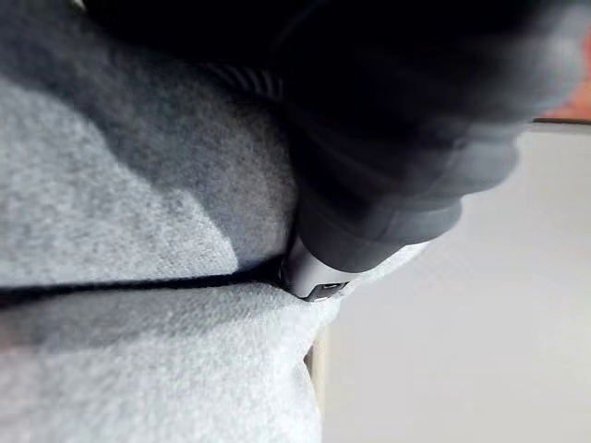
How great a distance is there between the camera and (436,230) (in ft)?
0.23

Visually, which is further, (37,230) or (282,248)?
(282,248)

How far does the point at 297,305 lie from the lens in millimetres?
89

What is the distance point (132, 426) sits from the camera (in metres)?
0.06

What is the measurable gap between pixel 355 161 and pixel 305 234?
23 mm

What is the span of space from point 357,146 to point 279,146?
0.02m

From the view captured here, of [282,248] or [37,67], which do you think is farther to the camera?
[282,248]

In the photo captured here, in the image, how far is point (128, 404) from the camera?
0.06 m

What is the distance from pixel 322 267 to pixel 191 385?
4.3cm

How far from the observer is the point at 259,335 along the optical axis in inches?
2.93

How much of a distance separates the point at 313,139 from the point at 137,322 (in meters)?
0.06

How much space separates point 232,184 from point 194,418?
5.5 cm

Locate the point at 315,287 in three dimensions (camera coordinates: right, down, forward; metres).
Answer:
(0.004, 0.018, 0.089)

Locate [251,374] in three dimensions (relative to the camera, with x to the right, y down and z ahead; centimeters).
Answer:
(-1.3, 3.7, 7.2)

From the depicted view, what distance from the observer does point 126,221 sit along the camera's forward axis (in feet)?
0.20

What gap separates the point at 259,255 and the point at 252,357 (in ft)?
0.09

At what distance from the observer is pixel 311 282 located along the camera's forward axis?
0.09 m

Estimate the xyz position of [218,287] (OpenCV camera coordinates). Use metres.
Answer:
(-0.021, 0.014, 0.069)

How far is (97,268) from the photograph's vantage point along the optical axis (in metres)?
0.06

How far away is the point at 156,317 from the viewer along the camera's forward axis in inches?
2.43
